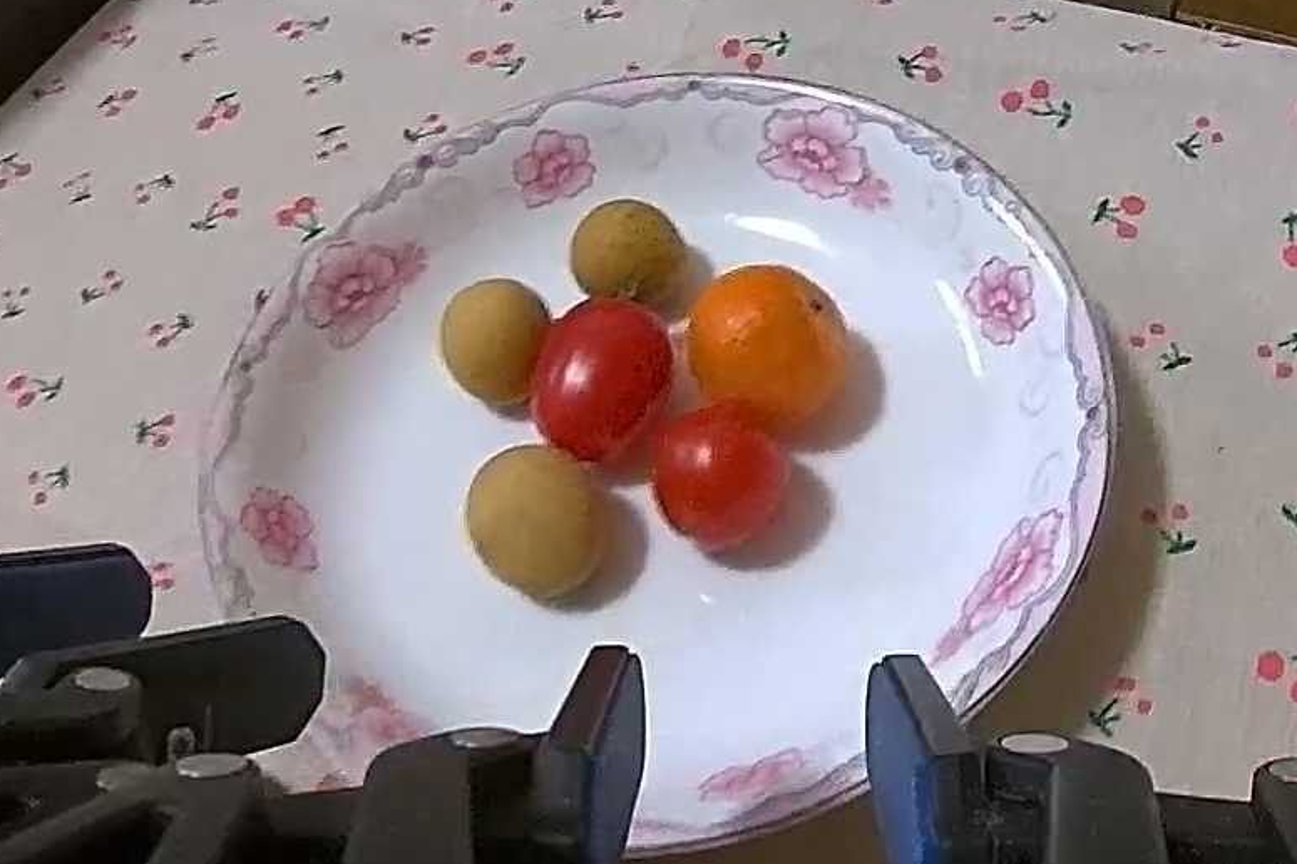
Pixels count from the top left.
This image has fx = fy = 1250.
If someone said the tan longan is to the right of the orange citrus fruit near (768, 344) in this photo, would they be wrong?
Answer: Yes
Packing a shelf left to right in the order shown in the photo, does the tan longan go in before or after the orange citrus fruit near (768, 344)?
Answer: Before
